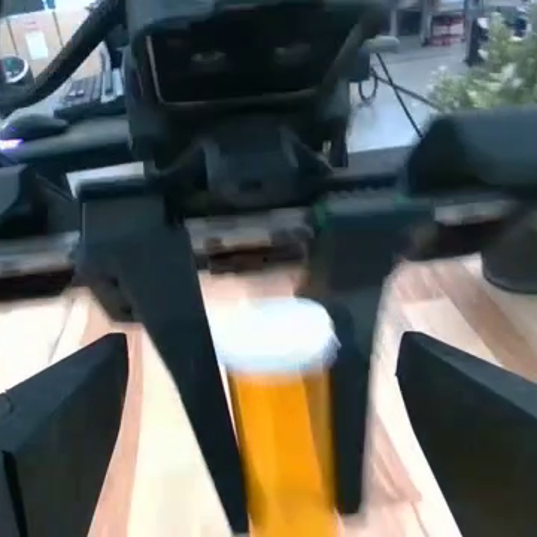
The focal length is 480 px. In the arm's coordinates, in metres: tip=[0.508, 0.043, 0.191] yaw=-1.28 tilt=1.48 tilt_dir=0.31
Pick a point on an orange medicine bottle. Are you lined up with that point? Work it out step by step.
Orange medicine bottle: at (282, 425)
Where the gripper would land if lowered straight down: (268, 351)
Error right in the image ≈ 0.001 m
Error up in the image ≈ -0.011 m
Image right, in the arm's axes = (cos(yaw), sin(yaw)) = (cos(-1.28), sin(-1.28)) = (0.287, -0.958)
Image up, in the arm's axes = (-sin(yaw), cos(yaw)) = (0.958, 0.287)
Move = error right · image right + error up · image up = 0.001 · (0.287, -0.958) + (-0.011) · (0.958, 0.287) = (-0.010, -0.004) m
New position = tip + move = (0.508, 0.043) + (-0.010, -0.004) = (0.498, 0.039) m
Distance to move = √((-0.010)² + (-0.004)²) = 0.011 m
Lined up (within 0.02 m)? 0.011 < 0.02, so yes
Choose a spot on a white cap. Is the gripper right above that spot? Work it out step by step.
White cap: at (276, 334)
Where the gripper would land if lowered straight down: (268, 351)
Error right in the image ≈ 0.002 m
Error up in the image ≈ -0.001 m
Image right, in the arm's axes = (cos(yaw), sin(yaw)) = (cos(-1.28), sin(-1.28)) = (0.287, -0.958)
Image up, in the arm's axes = (-sin(yaw), cos(yaw)) = (0.958, 0.287)
Move = error right · image right + error up · image up = 0.002 · (0.287, -0.958) + (-0.001) · (0.958, 0.287) = (0.000, -0.002) m
New position = tip + move = (0.508, 0.043) + (0.000, -0.002) = (0.508, 0.041) m
Distance to move = √(0.000² + (-0.002)²) = 0.002 m
Lined up (within 0.02 m)? 0.002 < 0.02, so yes
